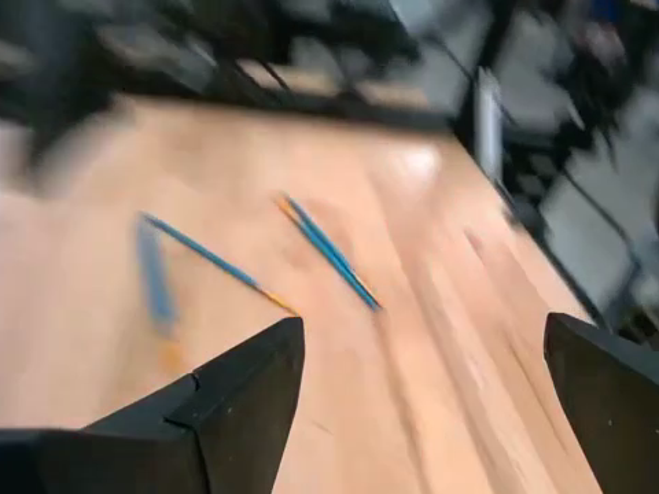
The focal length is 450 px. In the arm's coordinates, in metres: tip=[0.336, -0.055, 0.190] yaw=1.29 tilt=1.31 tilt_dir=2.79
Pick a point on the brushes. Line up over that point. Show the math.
Brushes: pixel (330, 250)
Where the gripper would land: below the image
Error right in the image ≈ -0.019 m
Error up in the image ≈ 0.270 m
Image right, in the arm's axes = (cos(yaw), sin(yaw)) = (cos(1.29), sin(1.29)) = (0.277, 0.961)
Image up, in the arm's axes = (-sin(yaw), cos(yaw)) = (-0.961, 0.277)
Move = error right × image right + error up × image up = -0.019 × (0.277, 0.961) + 0.270 × (-0.961, 0.277) = (-0.265, 0.057) m
Goal = tip + move = (0.336, -0.055) + (-0.265, 0.057) = (0.071, 0.002) m
Length of the move = √((-0.265)² + 0.057²) = 0.271 m
Lined up already (within 0.02 m)? 0.271 ≥ 0.02, so no
